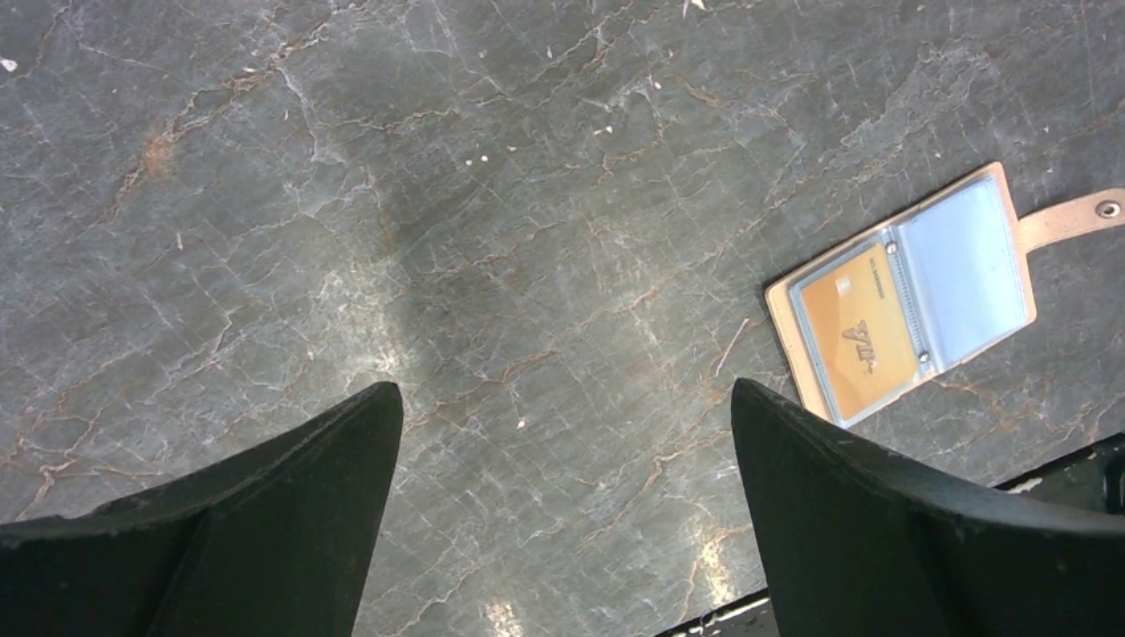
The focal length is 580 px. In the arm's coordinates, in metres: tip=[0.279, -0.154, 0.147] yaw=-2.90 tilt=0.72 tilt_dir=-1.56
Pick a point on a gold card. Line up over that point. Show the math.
Gold card: at (853, 311)
Where the gripper would land: (512, 308)
Error right in the image ≈ 0.184 m
Error up in the image ≈ -0.008 m
Image right, in the arm's axes = (cos(yaw), sin(yaw)) = (cos(-2.90), sin(-2.90)) = (-0.971, -0.239)
Image up, in the arm's axes = (-sin(yaw), cos(yaw)) = (0.239, -0.971)
Move = error right × image right + error up × image up = 0.184 × (-0.971, -0.239) + (-0.008) × (0.239, -0.971) = (-0.181, -0.036) m
New position = tip + move = (0.279, -0.154) + (-0.181, -0.036) = (0.098, -0.190) m
Distance to move = √((-0.181)² + (-0.036)²) = 0.185 m
Lined up before moving (within 0.02 m)? 0.185 ≥ 0.02, so no
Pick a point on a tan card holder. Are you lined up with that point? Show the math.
Tan card holder: at (908, 299)
Where the gripper would land: (512, 308)
Error right in the image ≈ 0.220 m
Error up in the image ≈ -0.003 m
Image right, in the arm's axes = (cos(yaw), sin(yaw)) = (cos(-2.90), sin(-2.90)) = (-0.971, -0.239)
Image up, in the arm's axes = (-sin(yaw), cos(yaw)) = (0.239, -0.971)
Move = error right × image right + error up × image up = 0.220 × (-0.971, -0.239) + (-0.003) × (0.239, -0.971) = (-0.214, -0.050) m
New position = tip + move = (0.279, -0.154) + (-0.214, -0.050) = (0.065, -0.204) m
Distance to move = √((-0.214)² + (-0.050)²) = 0.220 m
Lined up (within 0.02 m)? 0.220 ≥ 0.02, so no
